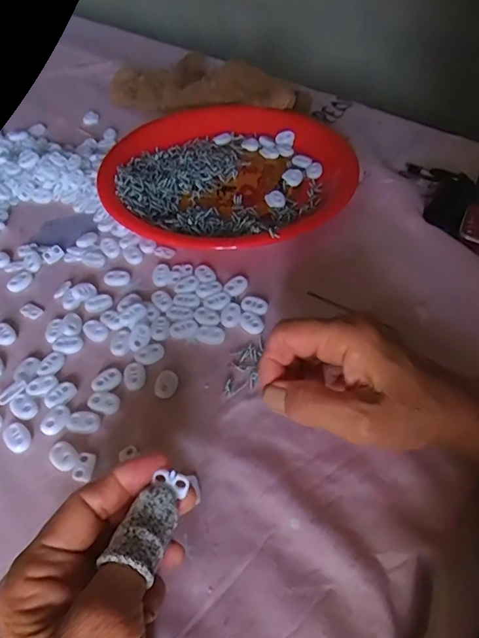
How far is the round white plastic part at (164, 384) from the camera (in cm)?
35.5
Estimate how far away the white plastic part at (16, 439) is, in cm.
33.0
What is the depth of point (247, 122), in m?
0.507
